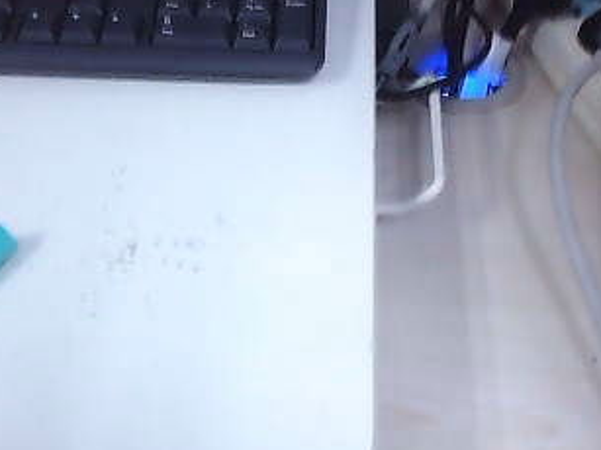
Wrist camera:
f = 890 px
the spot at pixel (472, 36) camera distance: 51.8 centimetres
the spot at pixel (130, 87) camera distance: 42.7 centimetres
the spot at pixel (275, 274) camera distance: 34.7 centimetres
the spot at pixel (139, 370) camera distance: 31.6 centimetres
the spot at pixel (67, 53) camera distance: 42.0 centimetres
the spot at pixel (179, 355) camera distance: 32.0 centimetres
